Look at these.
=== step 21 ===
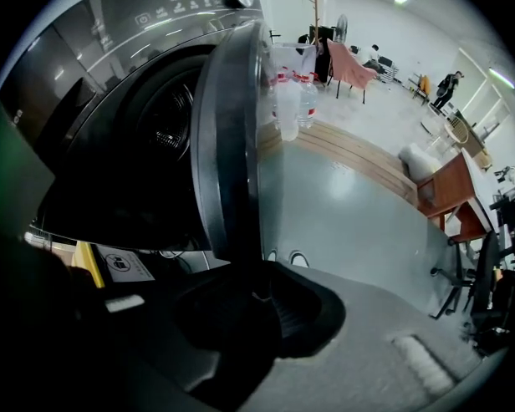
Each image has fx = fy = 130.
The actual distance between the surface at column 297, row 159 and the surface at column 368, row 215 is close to 574 millimetres.
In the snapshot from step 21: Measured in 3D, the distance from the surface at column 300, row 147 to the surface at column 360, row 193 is 517 millimetres.
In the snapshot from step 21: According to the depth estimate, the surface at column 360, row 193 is 659 millimetres from the camera.
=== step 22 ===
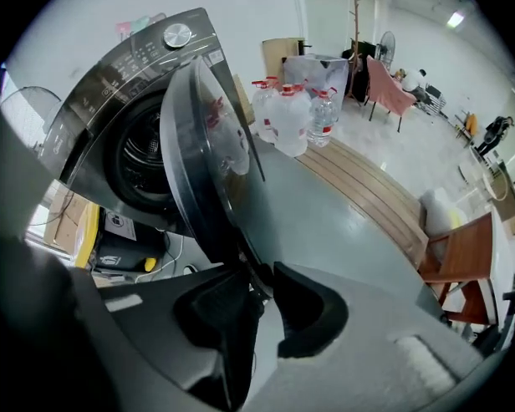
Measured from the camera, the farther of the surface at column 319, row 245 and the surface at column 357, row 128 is the surface at column 357, row 128.
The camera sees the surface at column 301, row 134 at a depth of 795 millimetres.
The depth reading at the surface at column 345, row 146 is 1024 millimetres.
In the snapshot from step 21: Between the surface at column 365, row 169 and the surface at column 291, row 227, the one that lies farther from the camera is the surface at column 365, row 169.
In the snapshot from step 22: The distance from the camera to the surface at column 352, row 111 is 1344 millimetres.
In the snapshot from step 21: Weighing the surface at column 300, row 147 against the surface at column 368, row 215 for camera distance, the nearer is the surface at column 368, row 215.
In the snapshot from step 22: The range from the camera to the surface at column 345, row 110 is 1376 millimetres.
